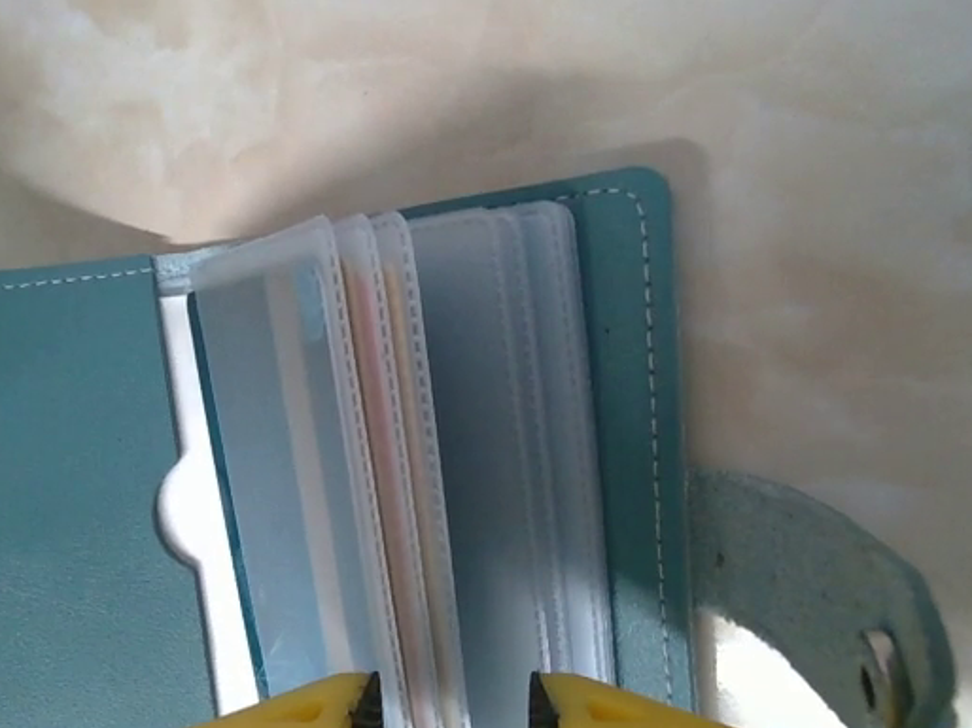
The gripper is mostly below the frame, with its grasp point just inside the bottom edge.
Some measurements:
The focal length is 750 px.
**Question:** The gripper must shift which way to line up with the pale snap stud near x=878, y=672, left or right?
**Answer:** right

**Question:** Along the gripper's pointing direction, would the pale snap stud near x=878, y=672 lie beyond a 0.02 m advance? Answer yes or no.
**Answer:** no

